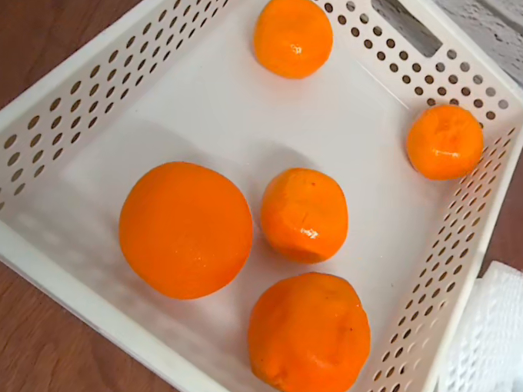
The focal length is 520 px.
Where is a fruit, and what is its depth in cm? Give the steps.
Location: (291, 32)
Edges: (258, 20), (328, 55)
Apparent size = sqrt((328 - 258)**2 + (55 - 20)**2) = 78 px
True size ~ 5.8 cm
Depth = focal length * true size / apparent size = 520 * 5.8 / 78 = 38.7 cm
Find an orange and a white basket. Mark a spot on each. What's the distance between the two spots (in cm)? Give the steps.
Orange: pixel (184, 215), depth ~ 28.9 cm
White basket: pixel (163, 90), depth ~ 37.6 cm
Gap across the image ~ 9.8 cm
Depth gap = 37.6 - 28.9 = 8.7 cm
Distance = sqrt(gap across the image**2 + depth gap**2) = sqrt(9.8**2 + 8.7**2) = 13.1 cm
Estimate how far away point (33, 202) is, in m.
0.308
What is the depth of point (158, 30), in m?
0.321
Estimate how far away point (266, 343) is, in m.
0.298
